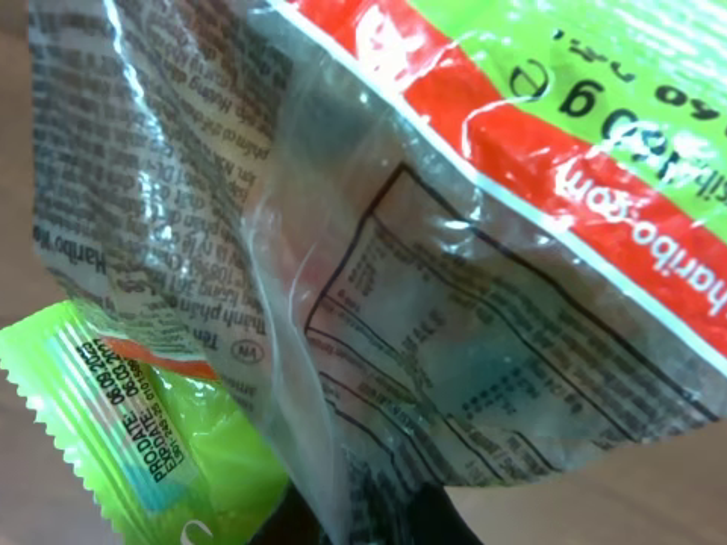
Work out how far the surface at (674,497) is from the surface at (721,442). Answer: 3.1 in.
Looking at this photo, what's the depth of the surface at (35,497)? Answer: 12.5 in.
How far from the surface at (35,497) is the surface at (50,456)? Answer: 1.0 in.
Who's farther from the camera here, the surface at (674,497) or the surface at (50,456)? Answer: The surface at (674,497).
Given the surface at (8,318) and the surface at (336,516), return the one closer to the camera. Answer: The surface at (336,516).
